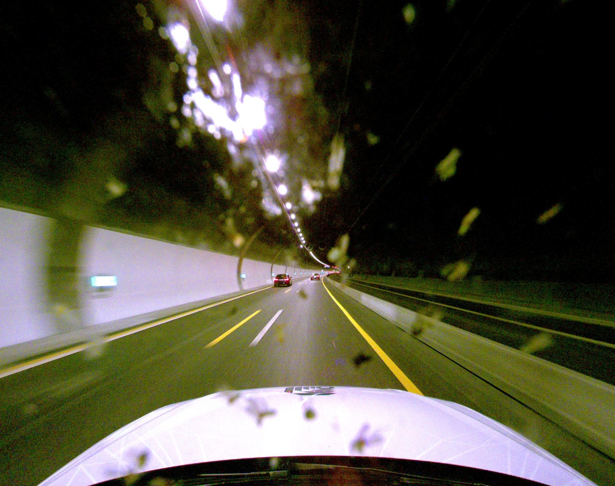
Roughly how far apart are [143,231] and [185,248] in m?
4.22

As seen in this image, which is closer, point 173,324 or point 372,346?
point 372,346

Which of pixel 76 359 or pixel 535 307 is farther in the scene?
pixel 535 307

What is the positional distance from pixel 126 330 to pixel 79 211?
3653mm

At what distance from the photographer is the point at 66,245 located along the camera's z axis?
851cm

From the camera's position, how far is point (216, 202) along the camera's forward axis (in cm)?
1653

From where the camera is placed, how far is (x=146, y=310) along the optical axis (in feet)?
39.4

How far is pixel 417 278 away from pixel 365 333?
23173mm

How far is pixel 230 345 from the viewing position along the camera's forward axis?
20.5ft

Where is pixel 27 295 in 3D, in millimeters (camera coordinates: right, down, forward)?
(-6789, 1268, 7233)

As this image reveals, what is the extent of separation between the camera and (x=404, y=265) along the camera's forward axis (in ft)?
108

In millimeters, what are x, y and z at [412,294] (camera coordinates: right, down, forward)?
(6997, 3440, 20109)

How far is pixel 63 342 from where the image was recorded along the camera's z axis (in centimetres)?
642

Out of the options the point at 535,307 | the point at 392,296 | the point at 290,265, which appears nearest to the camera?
the point at 535,307

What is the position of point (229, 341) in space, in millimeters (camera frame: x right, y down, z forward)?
(-1747, 2183, 6620)

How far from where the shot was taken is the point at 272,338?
6.98 metres

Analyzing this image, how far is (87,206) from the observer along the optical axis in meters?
8.89

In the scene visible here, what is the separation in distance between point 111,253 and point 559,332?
1340 centimetres

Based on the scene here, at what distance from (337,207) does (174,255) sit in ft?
63.8

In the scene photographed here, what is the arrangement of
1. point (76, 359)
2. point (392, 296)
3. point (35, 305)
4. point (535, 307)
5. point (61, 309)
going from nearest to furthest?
point (76, 359)
point (35, 305)
point (61, 309)
point (535, 307)
point (392, 296)

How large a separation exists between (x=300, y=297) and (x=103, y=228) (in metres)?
11.4

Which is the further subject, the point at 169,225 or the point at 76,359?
the point at 169,225

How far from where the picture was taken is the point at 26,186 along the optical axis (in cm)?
700
